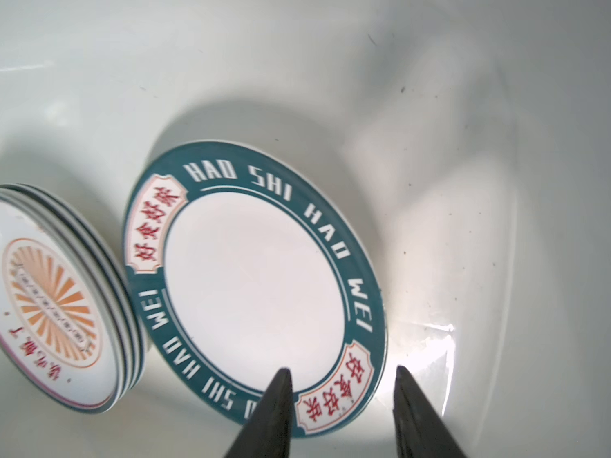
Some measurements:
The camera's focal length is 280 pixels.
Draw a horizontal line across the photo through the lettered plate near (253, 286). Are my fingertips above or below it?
Below
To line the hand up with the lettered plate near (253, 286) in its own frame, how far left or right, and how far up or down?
Left: 5.2 cm, down: 2.4 cm
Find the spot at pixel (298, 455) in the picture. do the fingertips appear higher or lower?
Higher
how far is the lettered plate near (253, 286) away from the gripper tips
About 9.4 cm
